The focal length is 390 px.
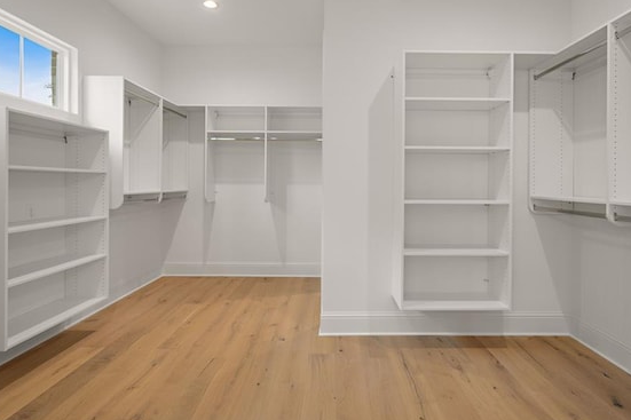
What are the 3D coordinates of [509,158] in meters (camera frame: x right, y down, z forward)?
(1.27, -0.34, 2.52)

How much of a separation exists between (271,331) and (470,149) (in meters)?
1.96

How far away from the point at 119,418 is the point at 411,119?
251 centimetres

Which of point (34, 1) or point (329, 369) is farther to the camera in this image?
point (34, 1)

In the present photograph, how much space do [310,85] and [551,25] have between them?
8.79 feet

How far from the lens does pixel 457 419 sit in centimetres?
186

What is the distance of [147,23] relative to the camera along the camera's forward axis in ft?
13.8

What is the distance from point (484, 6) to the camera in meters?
2.86

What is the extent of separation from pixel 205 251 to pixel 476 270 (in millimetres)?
3270

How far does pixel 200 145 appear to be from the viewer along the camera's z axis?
4938 millimetres

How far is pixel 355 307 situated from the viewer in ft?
9.68

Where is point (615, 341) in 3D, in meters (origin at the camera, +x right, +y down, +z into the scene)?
(1.90, 0.83, 2.44)

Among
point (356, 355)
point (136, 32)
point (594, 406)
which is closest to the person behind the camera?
point (594, 406)

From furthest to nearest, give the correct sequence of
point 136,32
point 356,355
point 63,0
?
point 136,32 → point 63,0 → point 356,355

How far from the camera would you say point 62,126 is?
8.95 ft

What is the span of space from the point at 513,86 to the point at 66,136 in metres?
3.31

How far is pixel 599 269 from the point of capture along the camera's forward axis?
103 inches

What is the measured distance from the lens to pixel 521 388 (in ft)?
6.98

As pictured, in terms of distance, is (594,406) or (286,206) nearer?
(594,406)

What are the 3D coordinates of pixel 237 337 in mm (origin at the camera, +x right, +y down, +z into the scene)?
(-566, 928, 2938)

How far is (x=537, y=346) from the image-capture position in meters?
2.71

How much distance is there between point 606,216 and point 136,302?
12.5 feet

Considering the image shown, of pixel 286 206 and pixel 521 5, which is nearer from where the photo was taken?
pixel 521 5
